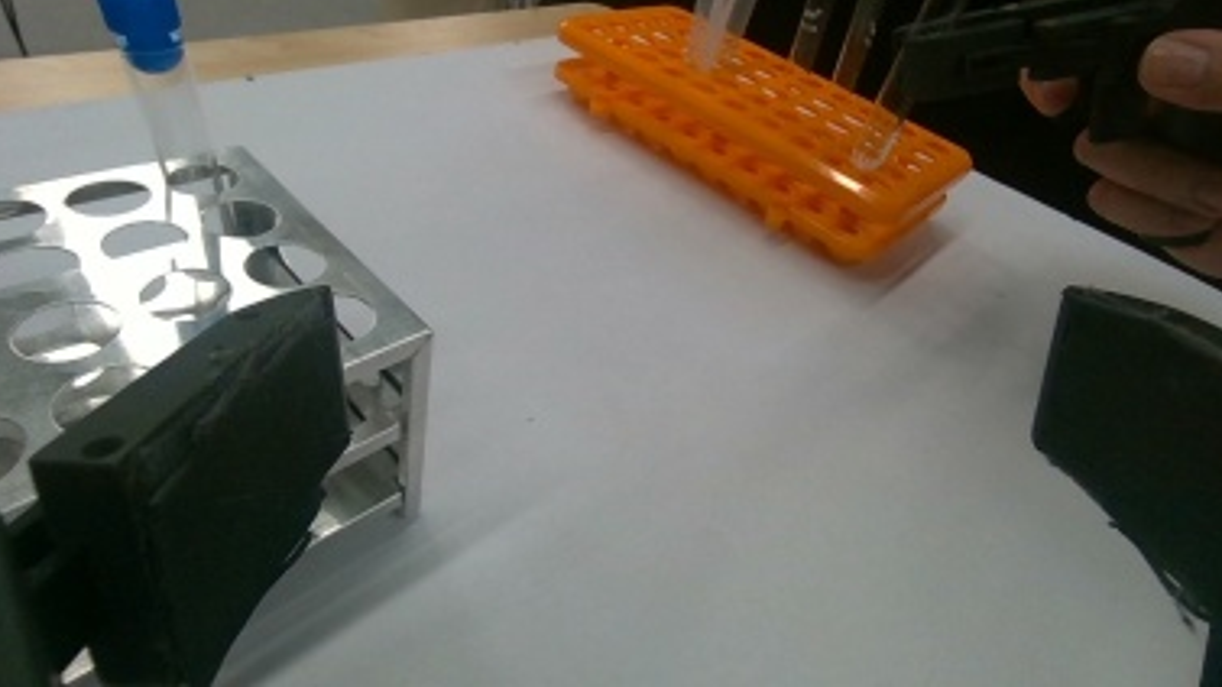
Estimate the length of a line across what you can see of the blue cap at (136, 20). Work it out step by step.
Real size: about 1.5 cm
Opposite edges: (111, 30), (175, 6)
Size in pixels = sqrt((175 - 111)^2 + (30 - 6)^2) = 68 px
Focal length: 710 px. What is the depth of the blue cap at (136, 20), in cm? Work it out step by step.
Distance = focal length * real size / size in pixels = 710 * 1.5 / 68 = 15.7 cm
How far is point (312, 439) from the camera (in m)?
0.08
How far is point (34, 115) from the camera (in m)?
0.33
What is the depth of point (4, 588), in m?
0.05
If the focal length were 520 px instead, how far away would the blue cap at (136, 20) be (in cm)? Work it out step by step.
Distance = focal length * real size / size in pixels = 520 * 1.5 / 68 = 11.5 cm
